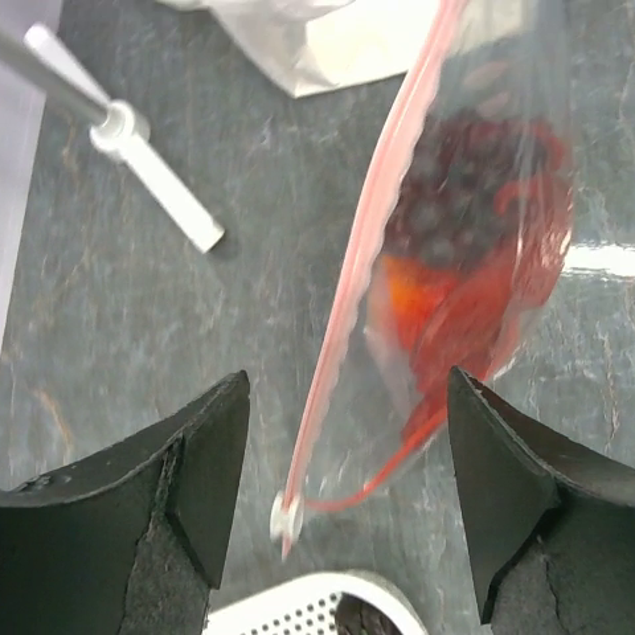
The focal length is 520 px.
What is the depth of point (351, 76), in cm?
49.9
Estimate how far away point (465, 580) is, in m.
0.424
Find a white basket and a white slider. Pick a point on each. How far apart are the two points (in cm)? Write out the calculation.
White basket: at (299, 607), depth ~ 40.7 cm
White slider: at (121, 138), depth ~ 54.0 cm
Difference across the image ~ 46.4 cm
Depth difference = 54.0 - 40.7 = 13.3 cm
Total distance = sqrt(difference across the image**2 + depth difference**2) = sqrt(46.4**2 + 13.3**2) = 48.3 cm
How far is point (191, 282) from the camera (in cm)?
52.8
